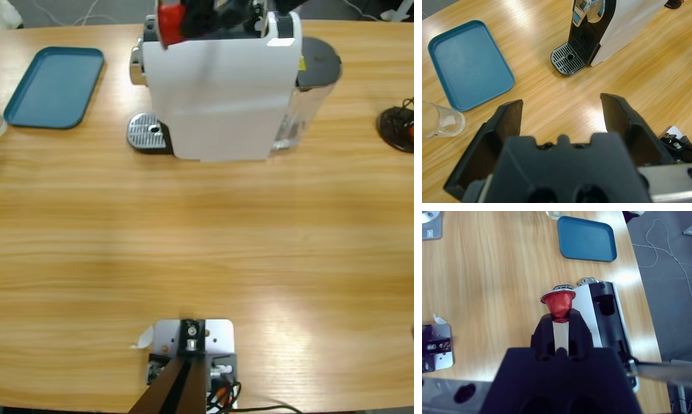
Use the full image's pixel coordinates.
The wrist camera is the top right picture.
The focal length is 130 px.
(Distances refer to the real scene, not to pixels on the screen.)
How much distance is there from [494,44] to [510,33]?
5.9 cm

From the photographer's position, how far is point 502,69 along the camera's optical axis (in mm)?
344

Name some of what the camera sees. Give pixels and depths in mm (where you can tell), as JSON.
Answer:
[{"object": "blue tray", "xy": [469, 63], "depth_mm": 339}, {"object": "glass", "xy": [439, 120]}]

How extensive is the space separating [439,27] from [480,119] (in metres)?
0.31

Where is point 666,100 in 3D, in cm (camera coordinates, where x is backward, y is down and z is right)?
(-37.0, -2.6, 31.8)

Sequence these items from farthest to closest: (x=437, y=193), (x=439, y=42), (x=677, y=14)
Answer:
(x=677, y=14), (x=439, y=42), (x=437, y=193)

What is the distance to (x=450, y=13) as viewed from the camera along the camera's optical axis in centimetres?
36.1

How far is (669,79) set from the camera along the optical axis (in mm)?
385

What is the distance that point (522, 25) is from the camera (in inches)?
14.75

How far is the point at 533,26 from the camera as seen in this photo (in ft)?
1.24

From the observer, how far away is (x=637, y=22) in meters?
0.27

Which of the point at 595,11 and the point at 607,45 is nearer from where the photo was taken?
the point at 595,11

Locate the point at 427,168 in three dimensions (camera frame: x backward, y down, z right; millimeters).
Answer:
(-286, 140, -318)

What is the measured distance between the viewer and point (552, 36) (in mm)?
377

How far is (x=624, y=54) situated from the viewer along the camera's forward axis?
38.7 centimetres

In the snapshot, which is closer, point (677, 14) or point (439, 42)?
point (439, 42)

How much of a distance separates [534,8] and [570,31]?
0.587 ft

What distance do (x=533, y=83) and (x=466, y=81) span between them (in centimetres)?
17.4
